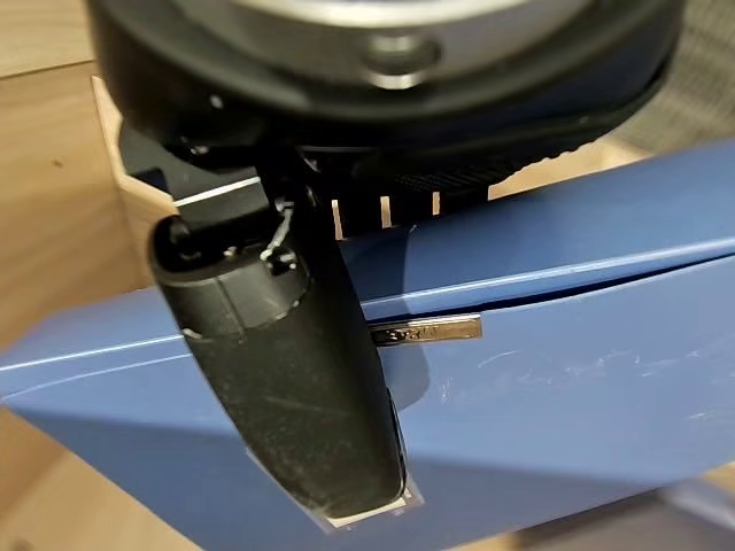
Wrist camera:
| depth order the spot at pixel (206, 334) vs the spot at pixel (83, 425) - farther | The spot at pixel (83, 425) |
| the spot at pixel (231, 396) distance from lens | 0.07 m |
| camera range to the spot at pixel (216, 189) | 0.06 m |
| distance camera to the spot at pixel (620, 257) | 0.09 m |
